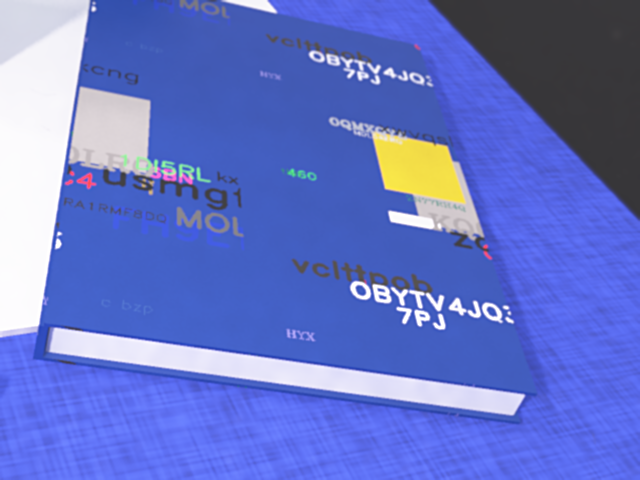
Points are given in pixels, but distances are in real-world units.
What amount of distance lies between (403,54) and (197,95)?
3.76 inches

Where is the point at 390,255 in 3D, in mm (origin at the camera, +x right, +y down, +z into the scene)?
(19, 4, 286)

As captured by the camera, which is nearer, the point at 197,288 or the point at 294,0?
the point at 197,288

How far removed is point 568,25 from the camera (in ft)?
7.836

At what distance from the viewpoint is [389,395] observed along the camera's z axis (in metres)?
0.258

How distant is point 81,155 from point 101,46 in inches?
2.34

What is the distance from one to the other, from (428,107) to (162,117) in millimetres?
98

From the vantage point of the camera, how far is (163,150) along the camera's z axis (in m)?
0.293

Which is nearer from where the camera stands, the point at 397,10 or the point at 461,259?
the point at 461,259

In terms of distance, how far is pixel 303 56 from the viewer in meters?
0.360

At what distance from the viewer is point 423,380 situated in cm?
25.5

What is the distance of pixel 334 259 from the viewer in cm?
27.7

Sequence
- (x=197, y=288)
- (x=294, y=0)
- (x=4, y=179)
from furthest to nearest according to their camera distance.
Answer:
(x=294, y=0) → (x=4, y=179) → (x=197, y=288)

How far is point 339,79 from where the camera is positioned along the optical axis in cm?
35.5

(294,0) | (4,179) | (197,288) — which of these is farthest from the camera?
(294,0)

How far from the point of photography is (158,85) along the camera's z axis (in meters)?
0.318

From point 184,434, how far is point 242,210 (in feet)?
0.230

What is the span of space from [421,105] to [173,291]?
141 mm

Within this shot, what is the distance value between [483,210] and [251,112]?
0.082 metres

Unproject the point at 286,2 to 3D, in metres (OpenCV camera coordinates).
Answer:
(-0.013, -0.094, 0.421)

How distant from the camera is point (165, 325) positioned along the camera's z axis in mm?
240

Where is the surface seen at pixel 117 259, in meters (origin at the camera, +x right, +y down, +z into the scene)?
(-0.048, 0.005, 0.252)
